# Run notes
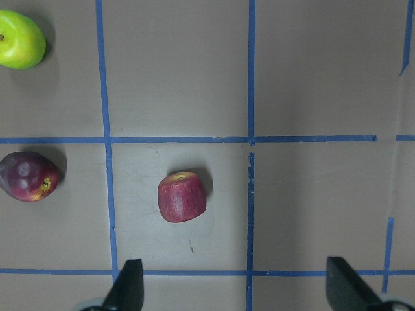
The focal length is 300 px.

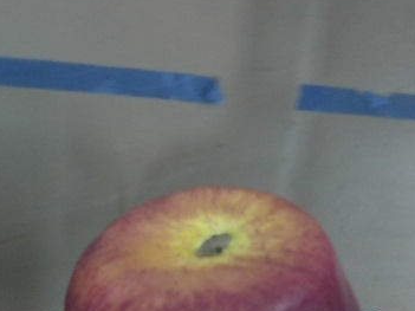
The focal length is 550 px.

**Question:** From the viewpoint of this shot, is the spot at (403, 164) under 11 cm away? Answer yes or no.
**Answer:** no

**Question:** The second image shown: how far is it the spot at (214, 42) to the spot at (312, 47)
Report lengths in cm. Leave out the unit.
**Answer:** 3.7

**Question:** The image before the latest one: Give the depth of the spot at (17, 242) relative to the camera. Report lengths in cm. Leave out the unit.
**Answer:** 53.4

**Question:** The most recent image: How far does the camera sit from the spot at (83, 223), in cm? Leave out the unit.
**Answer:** 19.9

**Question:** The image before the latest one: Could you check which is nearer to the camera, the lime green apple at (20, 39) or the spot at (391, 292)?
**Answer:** lime green apple at (20, 39)

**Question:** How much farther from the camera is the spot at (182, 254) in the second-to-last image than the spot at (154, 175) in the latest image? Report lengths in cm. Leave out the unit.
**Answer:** 32.9

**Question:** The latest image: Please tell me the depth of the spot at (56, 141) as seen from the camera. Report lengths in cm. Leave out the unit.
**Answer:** 19.0

